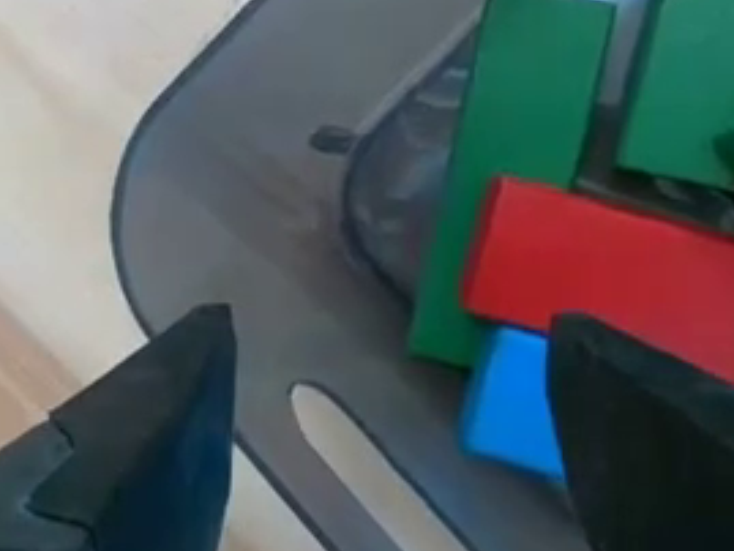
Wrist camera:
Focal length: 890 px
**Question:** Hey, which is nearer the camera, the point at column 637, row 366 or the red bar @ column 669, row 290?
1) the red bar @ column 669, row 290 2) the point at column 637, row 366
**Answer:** 2

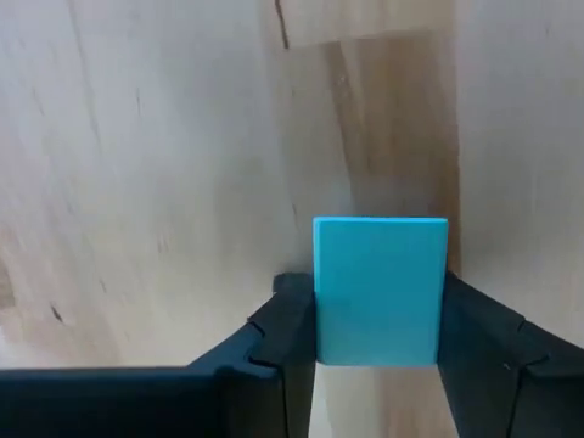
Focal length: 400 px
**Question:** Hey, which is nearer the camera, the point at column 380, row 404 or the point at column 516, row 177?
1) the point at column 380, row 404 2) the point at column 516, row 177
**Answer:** 2

